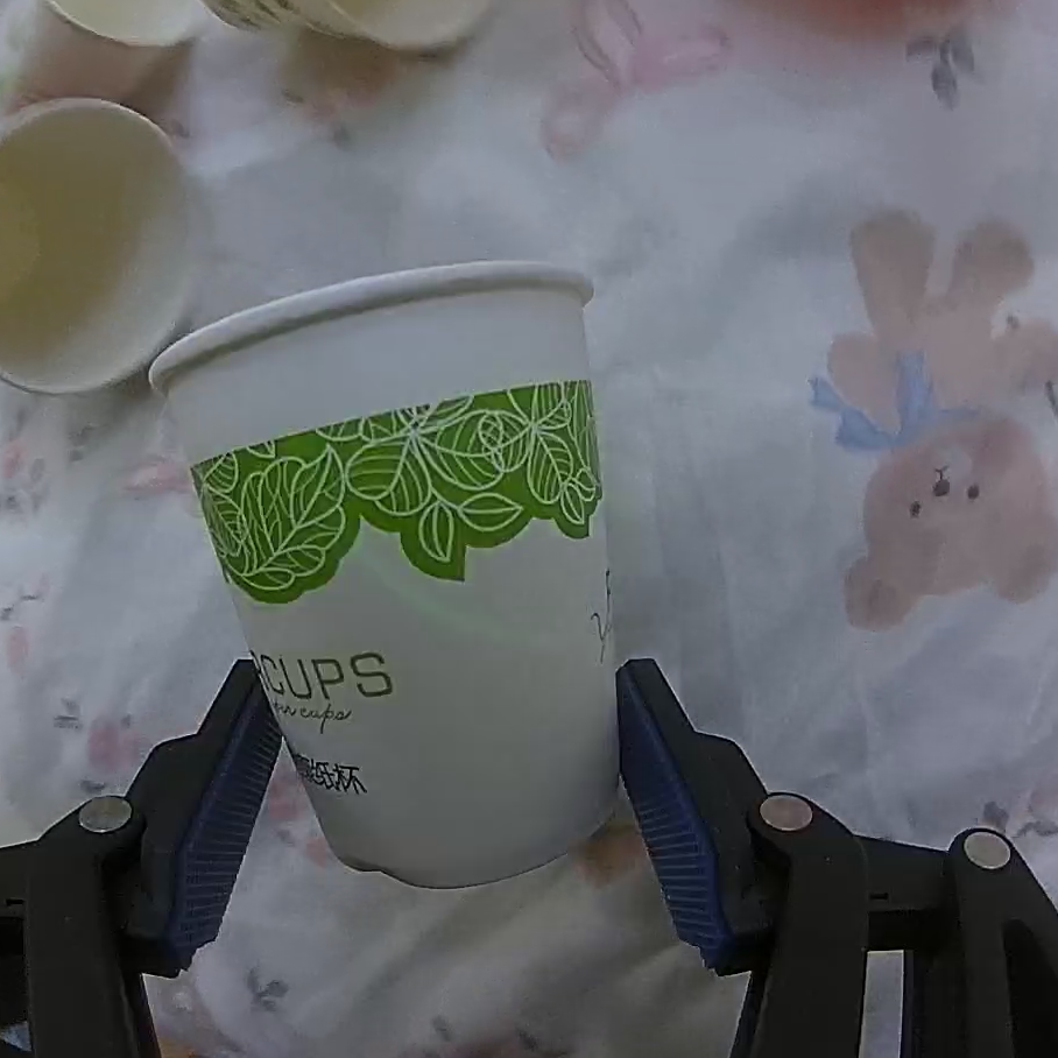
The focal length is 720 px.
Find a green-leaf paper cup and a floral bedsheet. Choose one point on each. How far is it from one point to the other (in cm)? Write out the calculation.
Green-leaf paper cup: at (393, 441), depth ≈ 8.0 cm
Floral bedsheet: at (1001, 357), depth ≈ 9.8 cm
Difference in the image plane ≈ 10.6 cm
Depth difference = 9.8 - 8.0 = 1.8 cm
Total distance = sqrt(difference in the image plane^2 + depth difference^2) = sqrt(10.6^2 + 1.8^2) = 10.8 cm
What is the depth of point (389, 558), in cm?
8.2
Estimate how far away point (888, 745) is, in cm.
10.3
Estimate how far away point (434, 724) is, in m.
0.087
